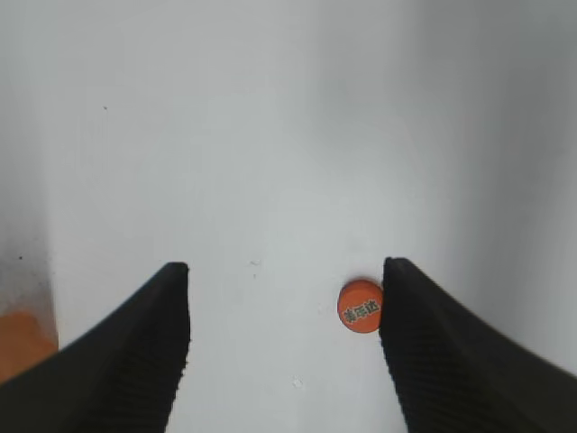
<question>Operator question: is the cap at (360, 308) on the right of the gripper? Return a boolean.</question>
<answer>True</answer>
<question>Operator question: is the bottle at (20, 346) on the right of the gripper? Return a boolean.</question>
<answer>False</answer>
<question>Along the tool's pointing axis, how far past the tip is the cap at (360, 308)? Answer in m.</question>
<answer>Close to 0.119 meters.</answer>
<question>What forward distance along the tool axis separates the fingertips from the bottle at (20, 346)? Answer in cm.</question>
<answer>Around 14.7 centimeters to go.</answer>
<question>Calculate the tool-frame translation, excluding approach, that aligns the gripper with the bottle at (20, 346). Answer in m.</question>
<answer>Move 0.184 meters to the left and 0.149 meters down.</answer>
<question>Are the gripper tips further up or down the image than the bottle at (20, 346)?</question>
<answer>In the image, the gripper tips appear further up.</answer>
